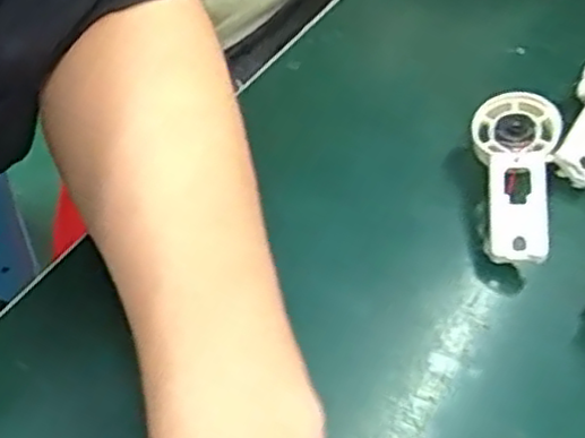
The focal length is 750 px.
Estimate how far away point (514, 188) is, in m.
0.34
